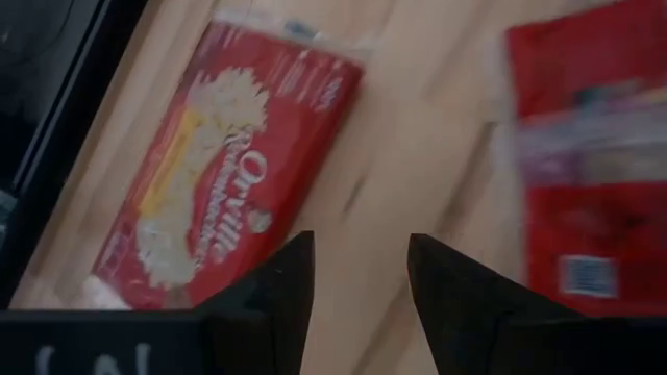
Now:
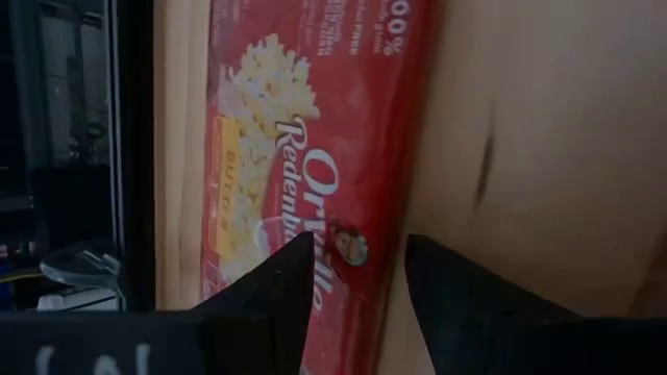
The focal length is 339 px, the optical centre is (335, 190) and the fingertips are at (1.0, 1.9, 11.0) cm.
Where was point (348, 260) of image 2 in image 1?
[253, 229]
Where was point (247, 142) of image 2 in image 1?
[202, 131]
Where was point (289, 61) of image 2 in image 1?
[255, 89]
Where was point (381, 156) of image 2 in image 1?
[297, 169]
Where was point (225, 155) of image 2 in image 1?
[178, 136]
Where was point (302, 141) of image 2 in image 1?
[246, 143]
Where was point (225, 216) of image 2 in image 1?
[160, 182]
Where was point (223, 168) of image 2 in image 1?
[172, 145]
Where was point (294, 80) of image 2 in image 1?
[255, 102]
